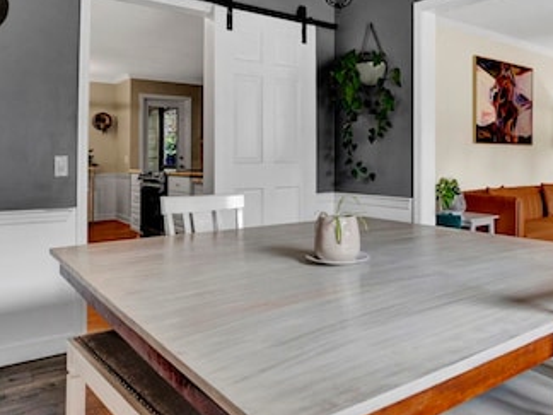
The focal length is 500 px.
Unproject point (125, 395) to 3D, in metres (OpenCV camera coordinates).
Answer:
(-0.38, 0.48, 1.42)

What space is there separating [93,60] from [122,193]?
2.35m

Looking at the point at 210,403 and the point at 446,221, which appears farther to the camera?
the point at 446,221

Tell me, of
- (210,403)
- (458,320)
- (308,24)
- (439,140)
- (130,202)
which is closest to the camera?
(210,403)

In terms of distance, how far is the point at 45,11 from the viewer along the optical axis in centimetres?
281

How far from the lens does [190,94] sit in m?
8.71

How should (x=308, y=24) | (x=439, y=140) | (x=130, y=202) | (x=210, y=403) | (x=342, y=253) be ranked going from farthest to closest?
(x=130, y=202)
(x=439, y=140)
(x=308, y=24)
(x=342, y=253)
(x=210, y=403)

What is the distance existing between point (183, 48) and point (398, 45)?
10.8ft

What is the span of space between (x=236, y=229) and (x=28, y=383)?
4.38ft

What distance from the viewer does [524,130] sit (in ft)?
18.9

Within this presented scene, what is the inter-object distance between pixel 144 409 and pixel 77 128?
6.79 feet

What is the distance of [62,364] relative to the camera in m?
2.90

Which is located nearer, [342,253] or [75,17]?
[342,253]

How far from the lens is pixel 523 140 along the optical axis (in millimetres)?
5757

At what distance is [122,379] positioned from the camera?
1.50 meters

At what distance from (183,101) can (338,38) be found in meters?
5.28

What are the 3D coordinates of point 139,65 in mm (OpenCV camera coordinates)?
(-1927, -2043, 7164)

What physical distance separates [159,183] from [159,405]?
5457 millimetres

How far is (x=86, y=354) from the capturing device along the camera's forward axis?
1695mm

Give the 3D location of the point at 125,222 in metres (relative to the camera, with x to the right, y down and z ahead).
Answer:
(-2.34, 0.20, 8.27)

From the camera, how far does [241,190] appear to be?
11.9ft

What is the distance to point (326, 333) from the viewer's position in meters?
0.99

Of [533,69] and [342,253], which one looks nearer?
[342,253]
